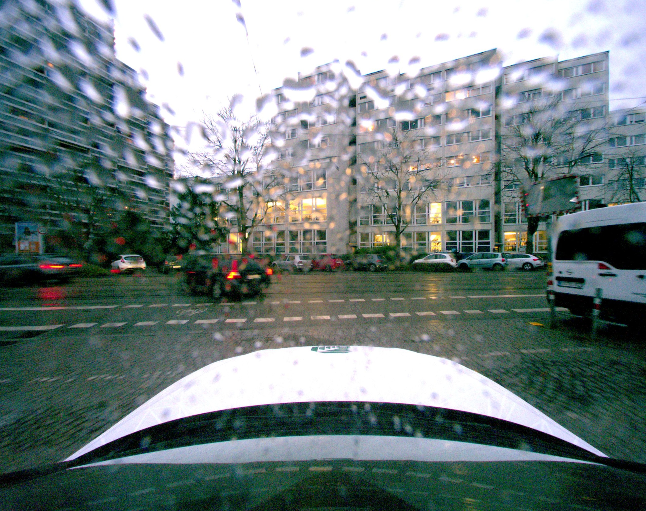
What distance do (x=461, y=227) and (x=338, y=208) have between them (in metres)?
15.7

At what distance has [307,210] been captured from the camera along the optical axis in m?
28.8

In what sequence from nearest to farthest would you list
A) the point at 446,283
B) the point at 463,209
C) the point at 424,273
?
the point at 446,283, the point at 424,273, the point at 463,209

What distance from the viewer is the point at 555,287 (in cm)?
569

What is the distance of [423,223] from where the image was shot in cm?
3238

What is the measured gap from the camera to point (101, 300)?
8408 mm

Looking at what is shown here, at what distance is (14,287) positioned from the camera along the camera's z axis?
1588 cm

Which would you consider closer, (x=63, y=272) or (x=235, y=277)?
(x=235, y=277)

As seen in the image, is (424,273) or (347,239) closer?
(424,273)

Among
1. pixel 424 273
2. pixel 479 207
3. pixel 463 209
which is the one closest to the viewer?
pixel 424 273

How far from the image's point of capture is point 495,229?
1402 inches

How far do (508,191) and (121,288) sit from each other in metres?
40.4

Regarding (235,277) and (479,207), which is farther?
(479,207)

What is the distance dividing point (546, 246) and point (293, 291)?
785 centimetres

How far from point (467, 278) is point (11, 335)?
56.8 feet

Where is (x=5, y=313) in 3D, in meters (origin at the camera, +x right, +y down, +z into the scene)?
(-9.26, 1.67, 6.96)

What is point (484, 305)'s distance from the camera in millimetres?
7251

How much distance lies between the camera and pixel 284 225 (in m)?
29.8

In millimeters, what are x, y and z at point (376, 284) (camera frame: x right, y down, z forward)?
(2401, 1438, 11798)

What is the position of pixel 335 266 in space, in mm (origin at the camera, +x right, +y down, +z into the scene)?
(610, 985, 19637)

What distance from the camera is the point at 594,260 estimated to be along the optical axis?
494cm

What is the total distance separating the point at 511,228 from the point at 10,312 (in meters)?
41.9

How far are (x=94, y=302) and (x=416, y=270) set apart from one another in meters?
19.0
